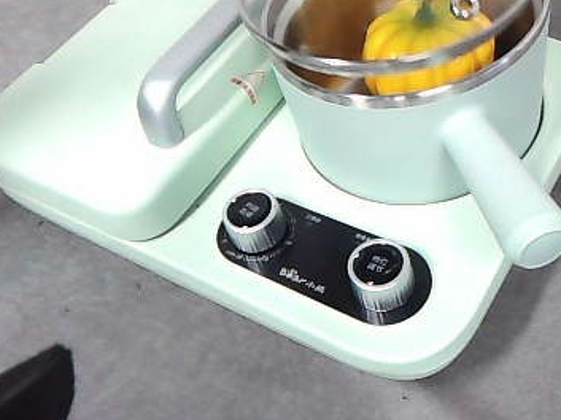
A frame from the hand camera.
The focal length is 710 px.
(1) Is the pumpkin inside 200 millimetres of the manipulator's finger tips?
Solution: No.
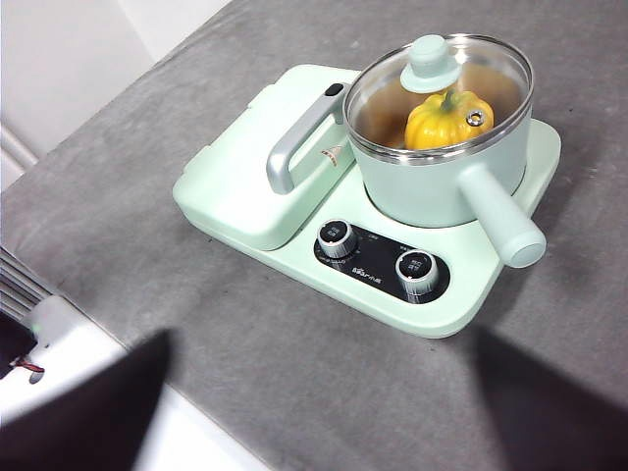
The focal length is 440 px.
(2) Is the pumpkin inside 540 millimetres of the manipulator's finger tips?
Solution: Yes.
